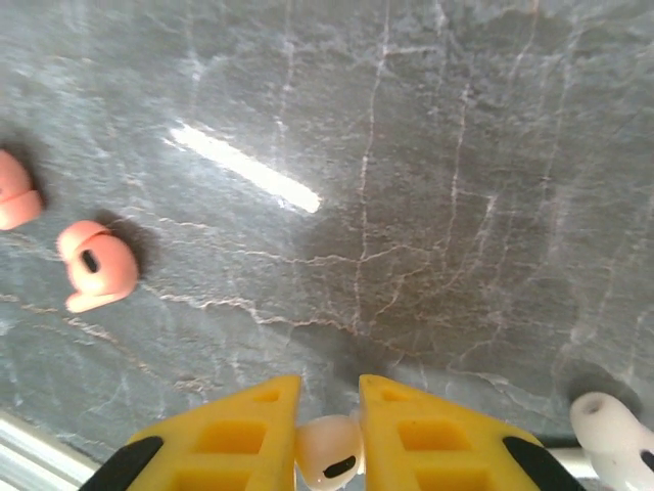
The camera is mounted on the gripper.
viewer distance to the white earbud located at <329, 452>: 8.9 centimetres
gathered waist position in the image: no gathered waist in this image
